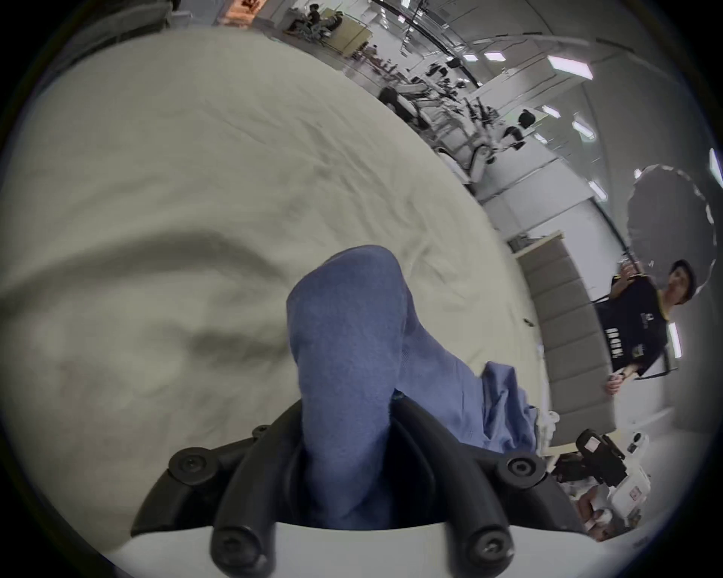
The spot at (474, 120) appears at a camera distance of 71.4 in.
The spot at (533, 198) appears at a camera distance of 86.2 in.
The spot at (221, 231) appears at a camera distance of 4.4 in.
The spot at (199, 184) appears at a camera distance of 4.3 in.
The spot at (520, 162) appears at a camera distance of 99.9 in.
The spot at (543, 345) appears at a camera distance of 31.4 in.
